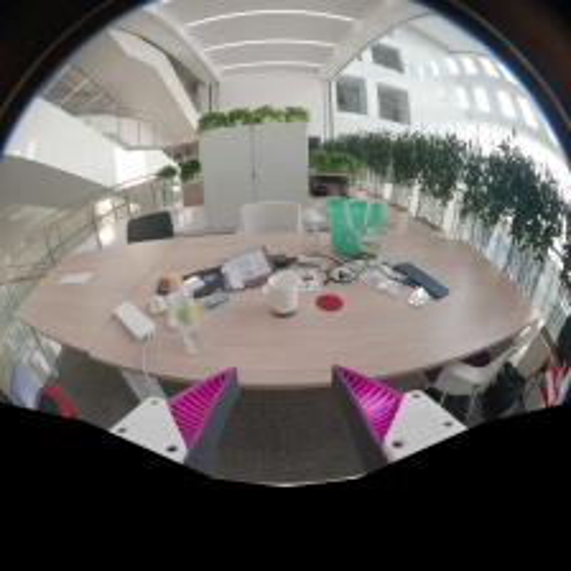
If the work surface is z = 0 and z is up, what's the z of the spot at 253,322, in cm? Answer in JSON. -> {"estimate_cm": 0.0}
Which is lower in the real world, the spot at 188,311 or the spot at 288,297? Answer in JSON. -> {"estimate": "spot at 288,297"}
